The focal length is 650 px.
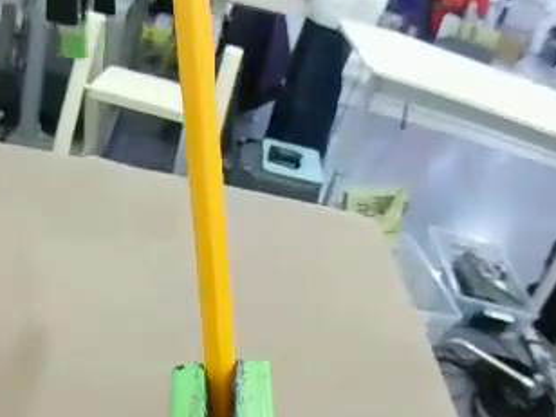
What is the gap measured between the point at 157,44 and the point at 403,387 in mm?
3321

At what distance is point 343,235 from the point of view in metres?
0.821

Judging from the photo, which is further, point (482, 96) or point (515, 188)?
point (515, 188)

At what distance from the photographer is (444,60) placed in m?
2.173

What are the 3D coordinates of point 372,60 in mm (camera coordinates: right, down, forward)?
(274, -424, 1835)

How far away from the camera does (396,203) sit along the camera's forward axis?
244.2 cm

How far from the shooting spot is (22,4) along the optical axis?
2.126 m

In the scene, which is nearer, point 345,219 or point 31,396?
point 31,396

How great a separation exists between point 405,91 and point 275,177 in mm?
470

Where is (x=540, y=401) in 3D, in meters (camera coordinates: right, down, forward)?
(0.914, 0.642, 2.060)

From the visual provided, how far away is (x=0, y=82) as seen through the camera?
2479mm

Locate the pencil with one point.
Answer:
(203, 210)

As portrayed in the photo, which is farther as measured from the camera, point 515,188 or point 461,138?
point 461,138

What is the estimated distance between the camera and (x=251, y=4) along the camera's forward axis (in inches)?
80.98

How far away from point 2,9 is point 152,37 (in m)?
1.416

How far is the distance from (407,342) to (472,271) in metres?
1.944

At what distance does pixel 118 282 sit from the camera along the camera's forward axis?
0.607 m

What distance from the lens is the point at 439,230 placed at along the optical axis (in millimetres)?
2768
